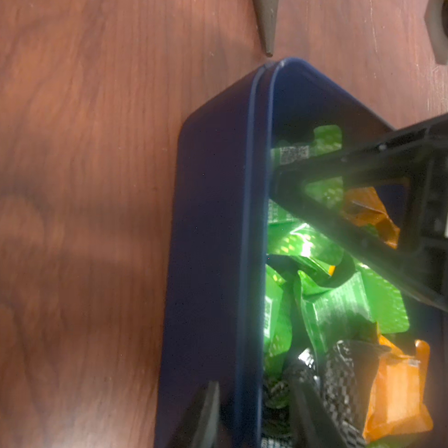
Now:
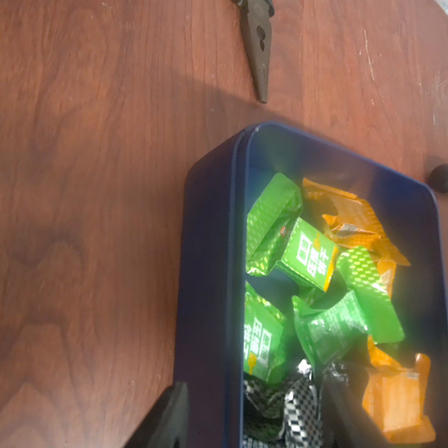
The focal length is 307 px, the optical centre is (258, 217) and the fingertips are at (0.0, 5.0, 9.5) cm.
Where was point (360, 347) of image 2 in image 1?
[363, 335]
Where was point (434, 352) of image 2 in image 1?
[433, 339]
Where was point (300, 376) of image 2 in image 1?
[302, 365]
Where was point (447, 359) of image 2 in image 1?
out of view
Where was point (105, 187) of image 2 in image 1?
[78, 131]
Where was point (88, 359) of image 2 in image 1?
[51, 352]
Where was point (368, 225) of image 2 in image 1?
[375, 203]
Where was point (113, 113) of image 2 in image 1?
[90, 36]
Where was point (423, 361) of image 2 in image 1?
[422, 348]
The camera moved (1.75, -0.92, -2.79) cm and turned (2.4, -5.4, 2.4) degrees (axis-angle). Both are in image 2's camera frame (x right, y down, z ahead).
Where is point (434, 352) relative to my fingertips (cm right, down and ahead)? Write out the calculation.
In image 1: (433, 339)
Lens distortion: small
With the camera's turn undone = (433, 339) rotated by (-2.4, 5.4, -2.4) degrees = (483, 354)
Shift in x = 483 - 434 = 49 px
Pixels from centre = 483 - 258 = 225 px
Depth = (focal length * move right - pixels from centre * move ahead) / shift = (307 * 1.75 - 225 * (-2.79)) / 49 = (537.25 - (-627.75)) / 49 = 1165 / 49 = 23.8 cm
Right of the camera: about 13.7 cm
Down from the camera: about 9.7 cm
Offset = (right, down, depth) - fingertips = (13.7, 9.7, 23.8) - (0.0, 5.0, 9.5) = (13.7, 4.7, 14.3) cm
Between the fingers? no
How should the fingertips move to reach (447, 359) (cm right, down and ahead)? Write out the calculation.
In image 1: out of view, so can't triangulate
Estimated depth: about 22.1 cm
Right of the camera: about 13.6 cm
Down from the camera: about 9.5 cm
Offset = (right, down, depth) - fingertips = (13.6, 9.5, 22.1) - (0.0, 5.0, 9.5) = (13.6, 4.5, 12.6) cm
Between the fingers? no
